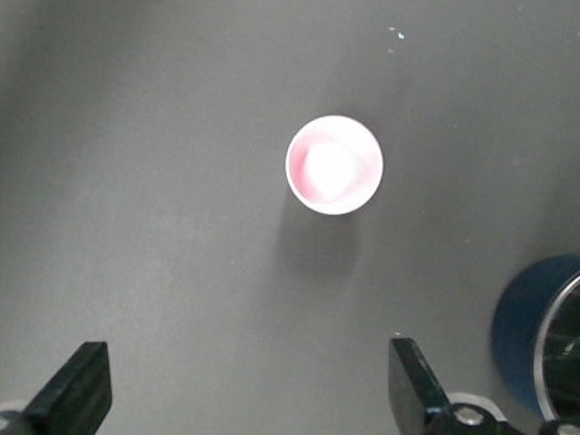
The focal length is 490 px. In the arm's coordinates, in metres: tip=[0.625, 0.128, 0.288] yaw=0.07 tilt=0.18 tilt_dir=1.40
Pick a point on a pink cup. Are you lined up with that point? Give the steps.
Pink cup: pixel (335, 164)
Where the gripper would land: (259, 283)
Gap right in the image ≈ 0.065 m
Gap up in the image ≈ 0.104 m
Image right, in the arm's axes = (cos(yaw), sin(yaw)) = (cos(0.07), sin(0.07)) = (0.998, 0.070)
Image up, in the arm's axes = (-sin(yaw), cos(yaw)) = (-0.070, 0.998)
Move = gap right × image right + gap up × image up = 0.065 × (0.998, 0.070) + 0.104 × (-0.070, 0.998) = (0.058, 0.108) m
Goal = tip + move = (0.625, 0.128) + (0.058, 0.108) = (0.683, 0.236) m
Distance to move = √(0.058² + 0.108²) = 0.123 m
Lined up (within 0.02 m)? 0.123 ≥ 0.02, so no
